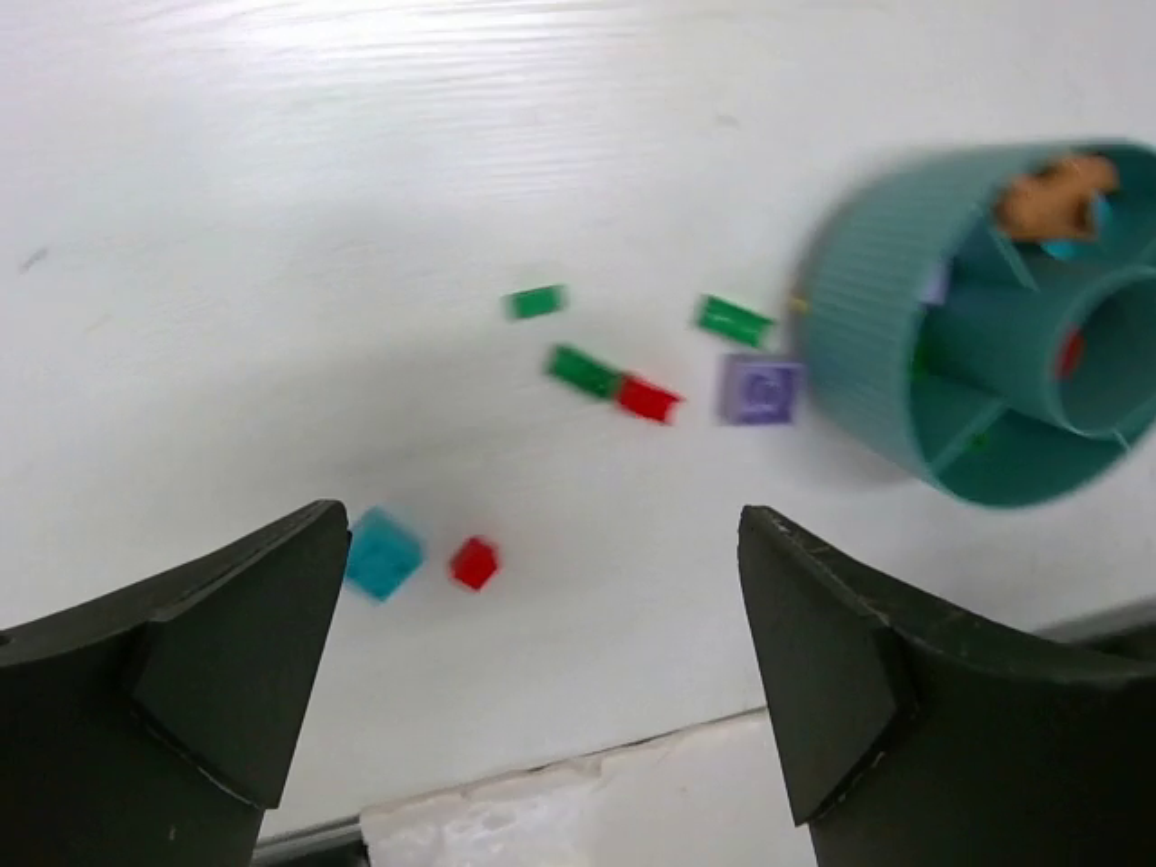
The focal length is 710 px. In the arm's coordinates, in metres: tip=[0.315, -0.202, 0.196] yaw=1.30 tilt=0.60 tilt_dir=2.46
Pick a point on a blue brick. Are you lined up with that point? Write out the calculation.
Blue brick: at (387, 555)
Where the gripper would land, going straight down: (447, 343)
Gap right in the picture ≈ -0.034 m
Gap up in the picture ≈ -0.094 m
Picture right, in the arm's axes = (cos(yaw), sin(yaw)) = (cos(1.30), sin(1.30)) = (0.267, 0.964)
Picture up, in the arm's axes = (-sin(yaw), cos(yaw)) = (-0.964, 0.267)
Move = gap right · picture right + gap up · picture up = -0.034 · (0.267, 0.964) + (-0.094) · (-0.964, 0.267) = (0.082, -0.058) m
Target = tip + move = (0.315, -0.202) + (0.082, -0.058) = (0.397, -0.260) m
Length of the move = √(0.082² + (-0.058)²) = 0.100 m
Lined up (within 0.02 m)? 0.100 ≥ 0.02, so no
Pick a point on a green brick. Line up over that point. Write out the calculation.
Green brick: at (571, 365)
Where the gripper would land, going straight down: (447, 343)
Gap right in the picture ≈ 0.055 m
Gap up in the picture ≈ -0.011 m
Picture right, in the arm's axes = (cos(yaw), sin(yaw)) = (cos(1.30), sin(1.30)) = (0.267, 0.964)
Picture up, in the arm's axes = (-sin(yaw), cos(yaw)) = (-0.964, 0.267)
Move = gap right · picture right + gap up · picture up = 0.055 · (0.267, 0.964) + (-0.011) · (-0.964, 0.267) = (0.025, 0.050) m
Target = tip + move = (0.315, -0.202) + (0.025, 0.050) = (0.340, -0.152) m
Length of the move = √(0.025² + 0.050²) = 0.056 m
Lined up to begin with (within 0.02 m)? 0.056 ≥ 0.02, so no
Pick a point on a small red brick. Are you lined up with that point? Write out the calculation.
Small red brick: at (475, 560)
Where the gripper would land, going straight down: (447, 343)
Gap right in the picture ≈ 0.007 m
Gap up in the picture ≈ -0.105 m
Picture right, in the arm's axes = (cos(yaw), sin(yaw)) = (cos(1.30), sin(1.30)) = (0.267, 0.964)
Picture up, in the arm's axes = (-sin(yaw), cos(yaw)) = (-0.964, 0.267)
Move = gap right · picture right + gap up · picture up = 0.007 · (0.267, 0.964) + (-0.105) · (-0.964, 0.267) = (0.103, -0.021) m
Target = tip + move = (0.315, -0.202) + (0.103, -0.021) = (0.418, -0.223) m
Length of the move = √(0.103² + (-0.021)²) = 0.105 m
Lined up (within 0.02 m)? 0.105 ≥ 0.02, so no
